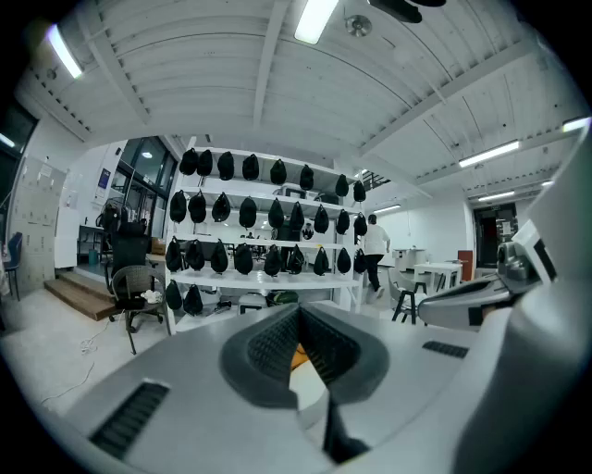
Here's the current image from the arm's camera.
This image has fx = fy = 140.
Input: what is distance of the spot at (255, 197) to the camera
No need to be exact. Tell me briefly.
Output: Around 4 feet.
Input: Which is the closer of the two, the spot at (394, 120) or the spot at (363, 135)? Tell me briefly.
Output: The spot at (394, 120) is closer to the camera.
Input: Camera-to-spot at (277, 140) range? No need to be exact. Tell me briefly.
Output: Close to 7 feet.
